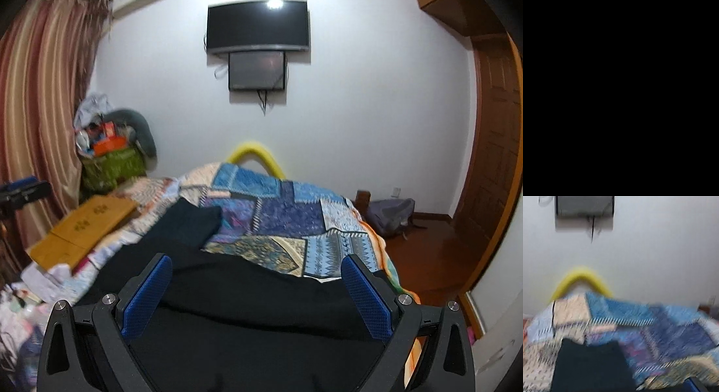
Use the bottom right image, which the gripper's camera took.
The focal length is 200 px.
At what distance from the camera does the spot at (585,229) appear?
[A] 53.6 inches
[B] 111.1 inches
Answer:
A
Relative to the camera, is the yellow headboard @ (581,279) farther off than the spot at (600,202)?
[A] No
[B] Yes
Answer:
B
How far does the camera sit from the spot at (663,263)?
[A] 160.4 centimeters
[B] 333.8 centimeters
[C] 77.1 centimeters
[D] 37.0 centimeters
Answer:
A
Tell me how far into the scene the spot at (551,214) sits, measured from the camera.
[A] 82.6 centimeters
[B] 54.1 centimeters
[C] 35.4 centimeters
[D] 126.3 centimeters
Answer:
D
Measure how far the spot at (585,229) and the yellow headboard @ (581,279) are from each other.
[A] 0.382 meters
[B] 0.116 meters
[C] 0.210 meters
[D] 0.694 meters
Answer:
A
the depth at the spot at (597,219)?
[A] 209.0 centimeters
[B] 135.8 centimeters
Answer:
B
